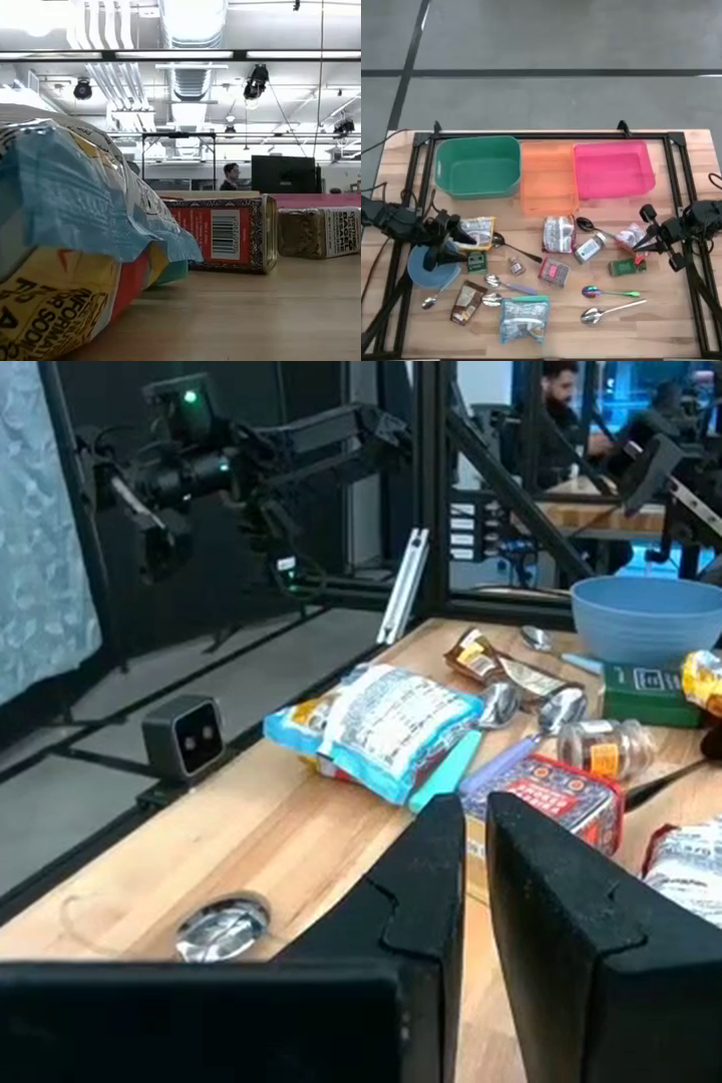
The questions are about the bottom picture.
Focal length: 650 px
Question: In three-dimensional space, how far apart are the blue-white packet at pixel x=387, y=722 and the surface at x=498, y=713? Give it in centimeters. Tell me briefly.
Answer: It's about 12.8 cm.

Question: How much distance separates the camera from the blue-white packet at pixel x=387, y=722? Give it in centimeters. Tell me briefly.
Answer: Its depth is about 42.5 cm.

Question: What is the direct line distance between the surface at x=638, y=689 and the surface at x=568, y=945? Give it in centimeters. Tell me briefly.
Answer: Roughly 48.6 cm.

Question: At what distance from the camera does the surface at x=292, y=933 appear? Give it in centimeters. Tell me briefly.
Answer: It's about 33.0 cm away.

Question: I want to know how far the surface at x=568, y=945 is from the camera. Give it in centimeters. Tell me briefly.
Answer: Roughly 6.5 cm.

